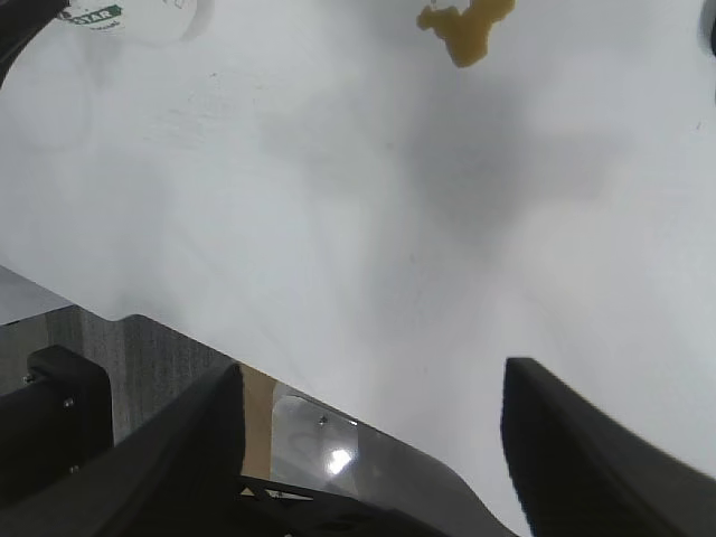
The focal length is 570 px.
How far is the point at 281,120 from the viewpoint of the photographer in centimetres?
37.5

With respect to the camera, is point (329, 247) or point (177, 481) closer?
point (177, 481)

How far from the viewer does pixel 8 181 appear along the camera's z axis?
1.867 ft

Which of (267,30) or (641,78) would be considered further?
(267,30)

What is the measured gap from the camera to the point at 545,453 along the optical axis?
0.320 ft

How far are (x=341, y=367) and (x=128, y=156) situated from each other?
248mm

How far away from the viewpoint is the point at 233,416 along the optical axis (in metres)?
0.11

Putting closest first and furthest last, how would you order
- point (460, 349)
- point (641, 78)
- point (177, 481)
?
point (177, 481)
point (641, 78)
point (460, 349)

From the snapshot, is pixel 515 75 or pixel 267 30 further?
pixel 267 30

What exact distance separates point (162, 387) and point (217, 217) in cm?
164.5

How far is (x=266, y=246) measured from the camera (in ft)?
1.31

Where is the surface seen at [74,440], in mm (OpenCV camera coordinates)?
(-248, 159, 500)

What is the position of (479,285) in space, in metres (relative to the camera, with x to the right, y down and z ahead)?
(0.065, 0.016, 0.319)

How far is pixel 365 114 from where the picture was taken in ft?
1.11

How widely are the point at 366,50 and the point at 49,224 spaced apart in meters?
0.37

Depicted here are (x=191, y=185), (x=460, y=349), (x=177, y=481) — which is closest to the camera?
(x=177, y=481)

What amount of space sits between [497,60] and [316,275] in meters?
0.17

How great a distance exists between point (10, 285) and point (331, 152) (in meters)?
0.73

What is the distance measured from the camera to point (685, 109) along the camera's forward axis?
25.3cm

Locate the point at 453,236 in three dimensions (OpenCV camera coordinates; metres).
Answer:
(0.052, -0.011, 0.322)

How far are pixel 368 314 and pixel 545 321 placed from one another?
0.11 meters

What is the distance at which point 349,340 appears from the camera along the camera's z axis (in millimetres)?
374

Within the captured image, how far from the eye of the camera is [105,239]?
0.50 metres
